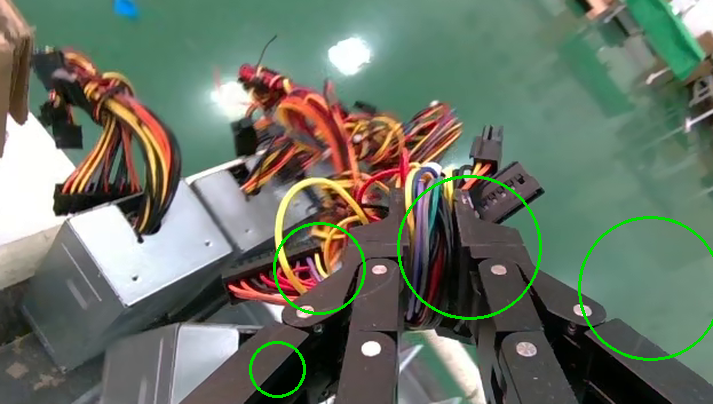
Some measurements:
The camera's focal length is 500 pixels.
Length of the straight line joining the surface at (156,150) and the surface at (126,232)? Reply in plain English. approx 5 centimeters
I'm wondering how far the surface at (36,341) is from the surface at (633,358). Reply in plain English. ~41 centimeters
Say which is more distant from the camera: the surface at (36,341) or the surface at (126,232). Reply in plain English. The surface at (36,341) is farther.
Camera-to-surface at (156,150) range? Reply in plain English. That's 32 centimeters.
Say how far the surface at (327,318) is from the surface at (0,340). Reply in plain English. roughly 36 centimeters
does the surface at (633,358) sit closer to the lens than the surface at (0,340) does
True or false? True
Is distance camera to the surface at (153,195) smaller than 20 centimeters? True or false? False
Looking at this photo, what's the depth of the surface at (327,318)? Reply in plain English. It's 10 centimeters away.
